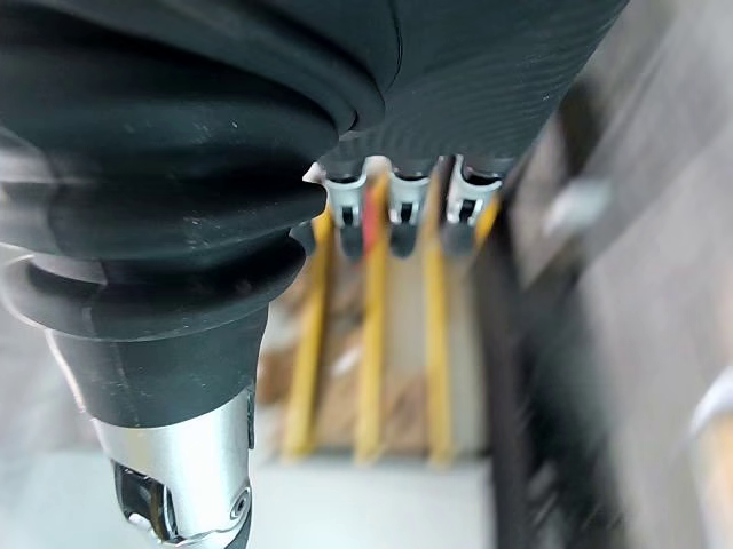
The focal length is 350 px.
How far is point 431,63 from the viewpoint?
6.2 cm

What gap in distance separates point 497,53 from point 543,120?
34mm

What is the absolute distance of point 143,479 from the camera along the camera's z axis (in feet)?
0.261

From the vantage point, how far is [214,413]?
0.081 meters

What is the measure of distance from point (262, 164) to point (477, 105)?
0.161ft

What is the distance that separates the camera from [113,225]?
0.156ft

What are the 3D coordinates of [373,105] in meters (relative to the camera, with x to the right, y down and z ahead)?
(0.003, -0.035, 0.067)

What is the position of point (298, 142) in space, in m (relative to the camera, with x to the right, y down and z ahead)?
(-0.011, -0.027, 0.063)

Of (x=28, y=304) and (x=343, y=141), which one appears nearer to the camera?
(x=28, y=304)

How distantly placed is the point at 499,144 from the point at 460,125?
0.018 m

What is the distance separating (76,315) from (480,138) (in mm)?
96

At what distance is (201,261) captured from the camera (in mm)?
62

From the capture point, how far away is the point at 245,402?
89 mm

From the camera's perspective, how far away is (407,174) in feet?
0.462

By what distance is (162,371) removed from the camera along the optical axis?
0.226 feet

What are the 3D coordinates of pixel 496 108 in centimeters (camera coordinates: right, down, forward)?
(3.1, -4.0, 7.8)

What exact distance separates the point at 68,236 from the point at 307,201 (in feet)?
0.130

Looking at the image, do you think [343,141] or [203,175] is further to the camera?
[343,141]

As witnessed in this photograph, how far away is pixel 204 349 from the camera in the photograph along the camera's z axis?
0.071 meters

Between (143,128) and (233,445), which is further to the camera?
(233,445)
